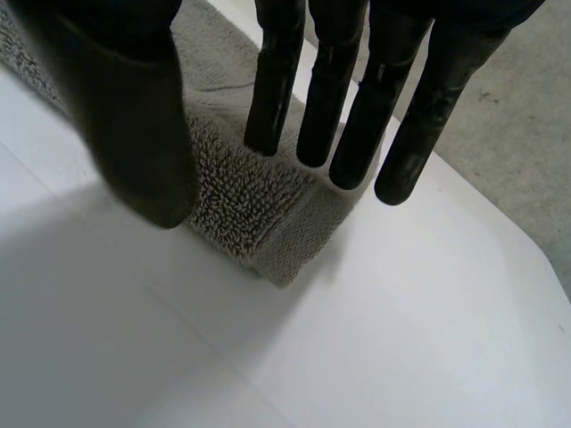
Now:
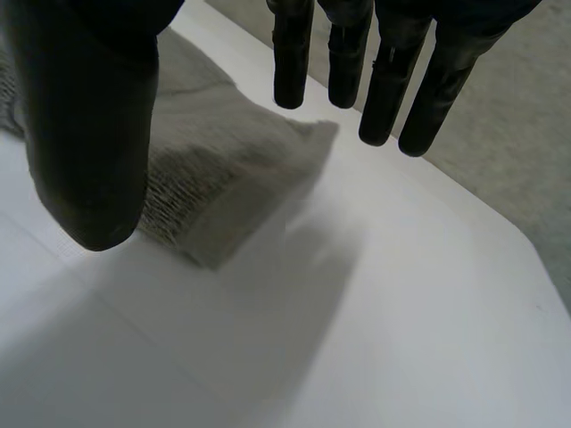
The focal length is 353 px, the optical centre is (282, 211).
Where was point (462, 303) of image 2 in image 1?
[503, 329]
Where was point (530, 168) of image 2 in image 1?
[555, 184]
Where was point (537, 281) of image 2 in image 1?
[558, 301]
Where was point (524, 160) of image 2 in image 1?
[550, 176]
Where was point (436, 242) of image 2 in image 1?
[475, 262]
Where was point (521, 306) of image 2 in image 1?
[549, 329]
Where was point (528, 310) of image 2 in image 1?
[555, 334]
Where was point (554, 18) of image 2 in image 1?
out of view
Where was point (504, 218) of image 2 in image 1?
[522, 230]
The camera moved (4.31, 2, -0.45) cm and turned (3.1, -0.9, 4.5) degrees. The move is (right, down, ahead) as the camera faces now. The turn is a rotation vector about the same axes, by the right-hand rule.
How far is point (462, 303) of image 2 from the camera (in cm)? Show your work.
Match in image 1: (503, 329)
Lens distortion: small
Corrected for the turn = (503, 329) rotated by (-3.1, 0.9, -4.5) degrees = (525, 333)
Shift in x = 525 - 462 = 63 px
Pixels from centre = 525 - 282 = 243 px
Depth = (focal length · move right - pixels from centre · move ahead) / shift = (353 · 4.31 - 243 · (-0.45)) / 63 = (1521.43 - (-109.35)) / 63 = 1630.78 / 63 = 25.9 cm
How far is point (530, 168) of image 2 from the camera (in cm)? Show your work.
Match in image 1: (555, 184)
Lens distortion: small
Corrected for the turn = (555, 184) rotated by (-3.1, 0.9, -4.5) degrees = (561, 181)
Shift in x = 561 - 530 = 31 px
Pixels from centre = 561 - 282 = 279 px
Depth = (focal length · move right - pixels from centre · move ahead) / shift = (353 · 4.31 - 279 · (-0.45)) / 31 = (1521.43 - (-125.55)) / 31 = 1646.98 / 31 = 53.1 cm
